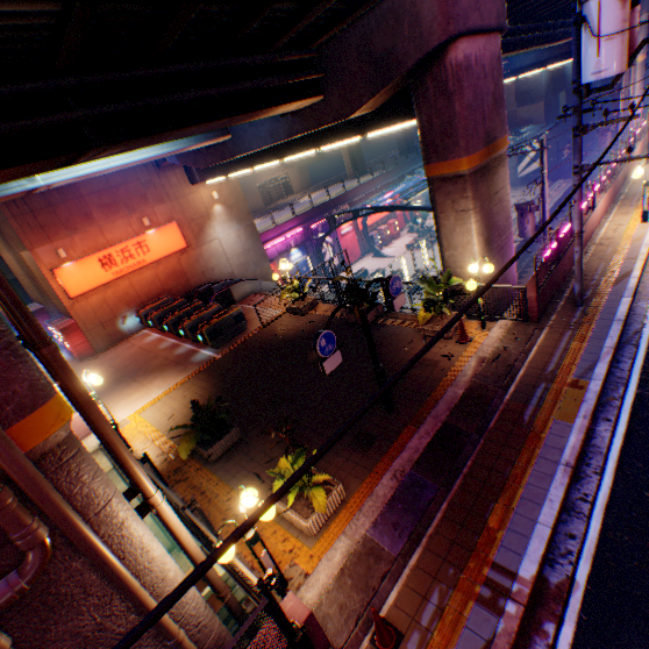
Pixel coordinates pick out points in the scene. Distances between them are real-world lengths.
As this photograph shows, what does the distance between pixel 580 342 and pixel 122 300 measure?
68.2 feet

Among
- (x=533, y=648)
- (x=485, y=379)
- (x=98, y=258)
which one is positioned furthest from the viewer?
(x=98, y=258)

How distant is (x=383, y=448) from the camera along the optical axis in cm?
861

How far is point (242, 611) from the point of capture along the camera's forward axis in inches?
277

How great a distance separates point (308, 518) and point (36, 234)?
18435 mm

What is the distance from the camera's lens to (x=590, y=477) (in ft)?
22.9

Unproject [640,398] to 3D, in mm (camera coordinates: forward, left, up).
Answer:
(8142, -6989, -1626)

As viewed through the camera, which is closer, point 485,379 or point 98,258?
point 485,379

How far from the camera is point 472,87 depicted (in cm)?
990

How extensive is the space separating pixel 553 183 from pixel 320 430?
48723mm

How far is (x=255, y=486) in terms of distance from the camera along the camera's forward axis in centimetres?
879

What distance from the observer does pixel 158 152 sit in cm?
1355

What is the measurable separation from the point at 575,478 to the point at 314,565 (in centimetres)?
514

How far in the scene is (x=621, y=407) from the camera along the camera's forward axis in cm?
808

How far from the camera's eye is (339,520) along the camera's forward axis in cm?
737

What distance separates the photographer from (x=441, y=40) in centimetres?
882

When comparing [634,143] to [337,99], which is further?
[634,143]

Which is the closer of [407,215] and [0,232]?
[0,232]

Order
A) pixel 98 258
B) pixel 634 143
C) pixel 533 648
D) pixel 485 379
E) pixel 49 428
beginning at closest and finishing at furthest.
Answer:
pixel 49 428
pixel 533 648
pixel 485 379
pixel 98 258
pixel 634 143

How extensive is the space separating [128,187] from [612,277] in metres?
22.2

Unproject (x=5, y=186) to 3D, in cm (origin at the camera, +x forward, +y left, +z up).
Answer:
(1078, 917, 397)

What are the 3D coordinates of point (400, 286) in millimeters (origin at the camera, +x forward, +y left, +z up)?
(9165, -1890, 946)

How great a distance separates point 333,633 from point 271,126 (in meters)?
14.6
